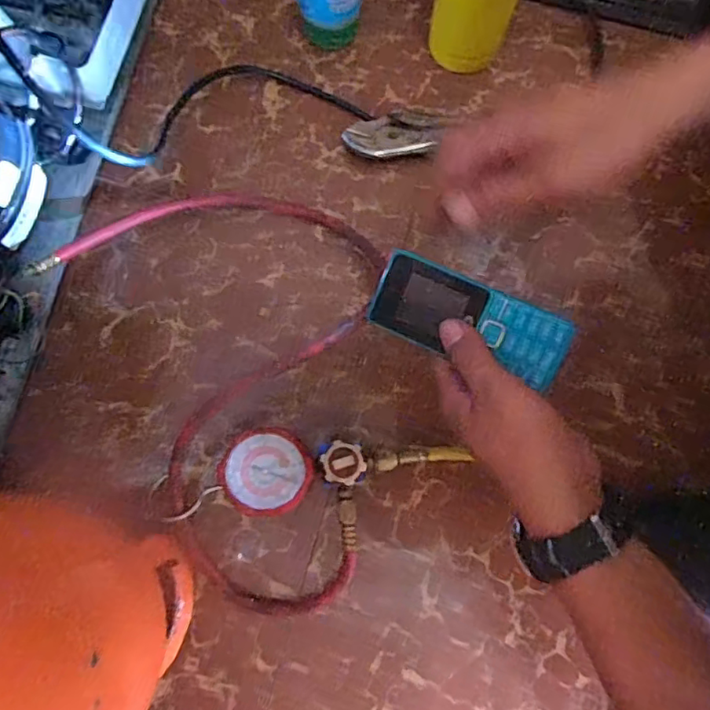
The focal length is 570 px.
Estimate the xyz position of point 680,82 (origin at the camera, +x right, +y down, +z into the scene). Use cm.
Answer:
(16.9, -14.1, 29.4)

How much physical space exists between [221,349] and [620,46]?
515mm

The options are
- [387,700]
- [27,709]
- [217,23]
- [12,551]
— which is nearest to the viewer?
[27,709]

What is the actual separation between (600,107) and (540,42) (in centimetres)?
35.2

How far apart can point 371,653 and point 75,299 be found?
0.416 metres

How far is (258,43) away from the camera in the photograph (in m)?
0.591

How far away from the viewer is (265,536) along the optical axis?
0.499 metres

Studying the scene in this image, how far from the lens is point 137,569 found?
0.452 meters

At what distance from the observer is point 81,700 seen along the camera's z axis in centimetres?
33.9

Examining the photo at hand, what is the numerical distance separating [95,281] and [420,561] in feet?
1.301

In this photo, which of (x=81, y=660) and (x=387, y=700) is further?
(x=387, y=700)

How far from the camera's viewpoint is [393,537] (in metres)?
0.498

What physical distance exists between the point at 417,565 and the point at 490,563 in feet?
0.210

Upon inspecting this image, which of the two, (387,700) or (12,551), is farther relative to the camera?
(387,700)

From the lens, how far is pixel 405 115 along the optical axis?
561 mm

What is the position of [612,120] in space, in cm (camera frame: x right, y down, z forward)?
(14.0, -12.7, 30.8)

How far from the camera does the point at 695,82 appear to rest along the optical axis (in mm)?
292

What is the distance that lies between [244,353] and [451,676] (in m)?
0.333

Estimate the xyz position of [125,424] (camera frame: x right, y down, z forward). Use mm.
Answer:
(-208, 63, 513)

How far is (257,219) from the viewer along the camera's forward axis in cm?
55.1

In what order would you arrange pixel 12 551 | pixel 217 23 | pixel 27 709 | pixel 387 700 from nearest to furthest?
pixel 27 709, pixel 12 551, pixel 387 700, pixel 217 23

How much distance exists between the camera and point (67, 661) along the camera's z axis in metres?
0.359

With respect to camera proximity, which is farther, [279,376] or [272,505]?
[279,376]
